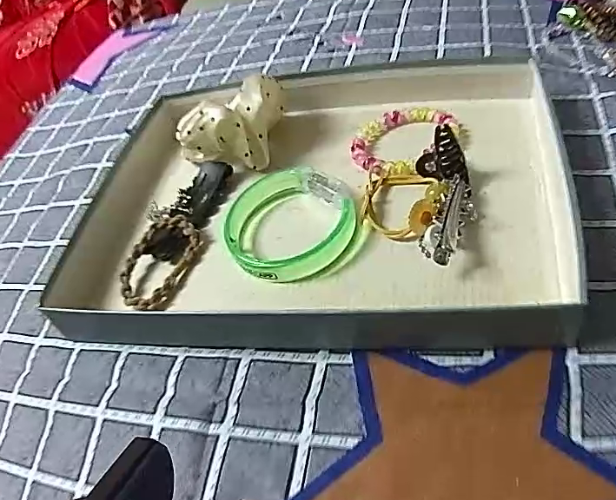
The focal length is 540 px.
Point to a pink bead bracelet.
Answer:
[402,129]

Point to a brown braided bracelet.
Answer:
(159,264)

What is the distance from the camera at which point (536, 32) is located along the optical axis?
41.4 cm

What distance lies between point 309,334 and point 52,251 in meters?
0.24

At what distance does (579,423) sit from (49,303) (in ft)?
0.95

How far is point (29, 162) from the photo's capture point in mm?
495

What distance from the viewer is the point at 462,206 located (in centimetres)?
28.0

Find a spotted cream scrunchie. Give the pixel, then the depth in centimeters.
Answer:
(228,125), 32.7 centimeters

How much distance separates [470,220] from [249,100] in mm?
161

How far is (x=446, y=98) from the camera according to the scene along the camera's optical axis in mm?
364

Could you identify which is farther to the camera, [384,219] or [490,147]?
[490,147]

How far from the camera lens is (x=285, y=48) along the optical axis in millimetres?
491

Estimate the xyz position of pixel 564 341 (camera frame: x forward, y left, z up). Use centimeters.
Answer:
(21.5, -11.3, -4.0)

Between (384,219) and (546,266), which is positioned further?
(384,219)

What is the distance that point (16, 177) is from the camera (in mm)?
483

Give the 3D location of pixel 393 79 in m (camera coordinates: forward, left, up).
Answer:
(0.365, -0.057, 0.122)

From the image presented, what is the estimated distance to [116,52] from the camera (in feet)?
2.08

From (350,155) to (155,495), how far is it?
0.909 ft

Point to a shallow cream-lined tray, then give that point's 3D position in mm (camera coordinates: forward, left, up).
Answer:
(559, 186), at (258, -131, 36)

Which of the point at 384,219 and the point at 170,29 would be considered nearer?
the point at 384,219

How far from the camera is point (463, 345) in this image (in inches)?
9.08

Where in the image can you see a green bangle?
[294,225]
